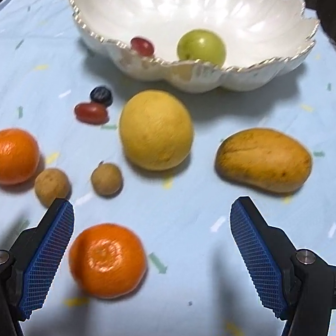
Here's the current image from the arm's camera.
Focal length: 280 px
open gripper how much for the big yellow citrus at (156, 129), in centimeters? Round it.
about 5 cm

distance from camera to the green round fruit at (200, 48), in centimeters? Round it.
about 25 cm

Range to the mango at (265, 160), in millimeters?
about 184 mm

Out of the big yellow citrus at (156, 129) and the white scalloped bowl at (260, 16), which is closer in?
the big yellow citrus

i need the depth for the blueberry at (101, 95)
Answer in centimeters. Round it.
about 25 cm

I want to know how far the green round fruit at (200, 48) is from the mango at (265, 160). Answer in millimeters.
about 119 mm

